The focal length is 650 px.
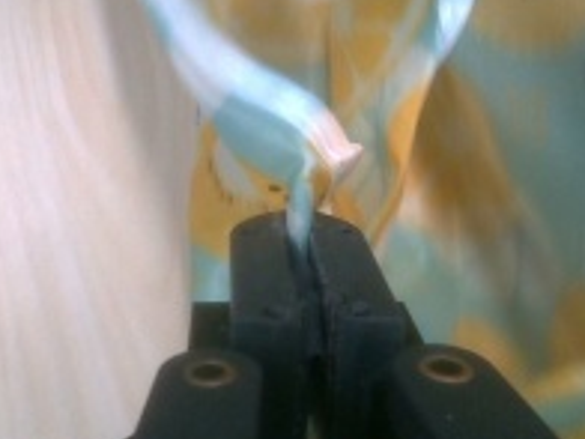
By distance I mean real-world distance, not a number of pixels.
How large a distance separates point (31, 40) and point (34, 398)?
4.00 inches

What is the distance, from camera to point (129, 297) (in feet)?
0.555

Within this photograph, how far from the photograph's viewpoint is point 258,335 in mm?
76

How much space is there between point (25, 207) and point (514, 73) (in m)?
0.129

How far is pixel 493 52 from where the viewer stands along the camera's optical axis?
115 millimetres

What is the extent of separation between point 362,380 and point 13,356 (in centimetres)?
12.6

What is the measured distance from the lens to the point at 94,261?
17.1cm

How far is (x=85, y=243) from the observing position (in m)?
0.172

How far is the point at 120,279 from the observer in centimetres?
17.0

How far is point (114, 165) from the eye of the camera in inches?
6.89

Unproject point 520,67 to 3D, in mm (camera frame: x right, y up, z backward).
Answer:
(38, 26, -114)

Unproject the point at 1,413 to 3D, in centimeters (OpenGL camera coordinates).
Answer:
(-7.8, -5.2, -16.6)

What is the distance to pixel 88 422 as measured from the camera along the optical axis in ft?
0.540

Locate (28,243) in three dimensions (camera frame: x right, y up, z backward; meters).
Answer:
(-0.073, -0.007, -0.173)

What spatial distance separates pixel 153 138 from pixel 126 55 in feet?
0.086

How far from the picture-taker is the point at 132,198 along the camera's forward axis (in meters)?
0.173

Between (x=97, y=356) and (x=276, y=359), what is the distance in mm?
105
